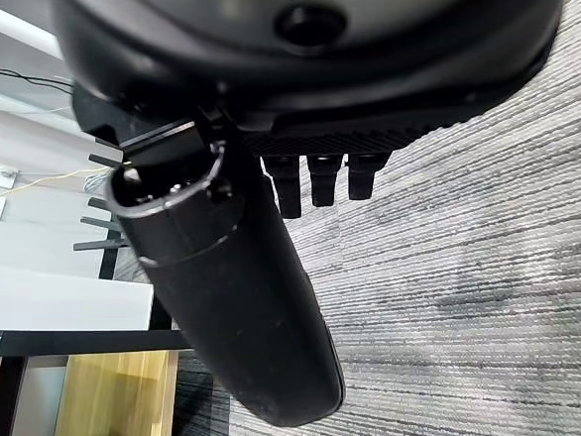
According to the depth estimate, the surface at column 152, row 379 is 40.8 centimetres from the camera.
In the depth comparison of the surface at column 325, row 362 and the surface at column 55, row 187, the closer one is the surface at column 325, row 362.
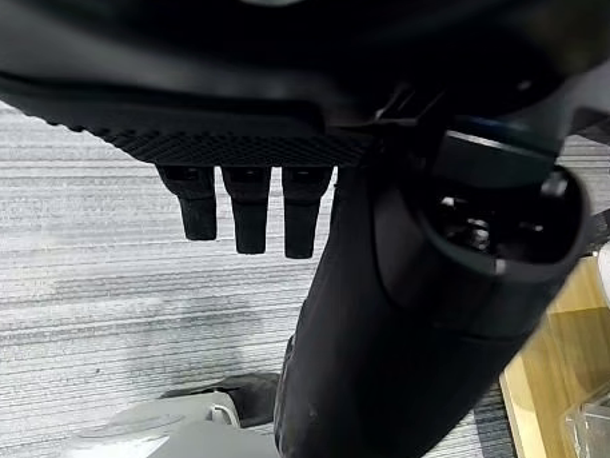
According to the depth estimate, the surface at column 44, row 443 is 47.9 centimetres from the camera.
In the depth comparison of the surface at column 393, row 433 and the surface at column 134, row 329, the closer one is the surface at column 393, row 433.
